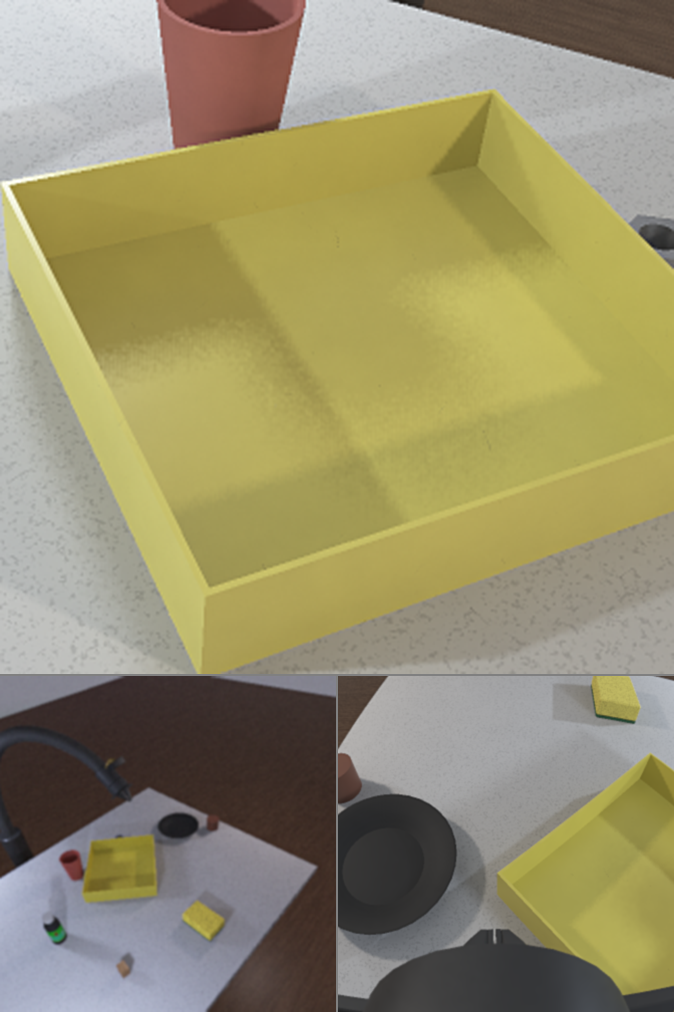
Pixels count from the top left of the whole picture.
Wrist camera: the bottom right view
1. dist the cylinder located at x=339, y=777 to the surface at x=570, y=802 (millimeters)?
276 millimeters or so.
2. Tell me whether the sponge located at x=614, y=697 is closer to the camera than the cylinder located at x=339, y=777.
no
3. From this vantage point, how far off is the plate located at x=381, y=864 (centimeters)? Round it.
I'd estimate 32 centimeters.
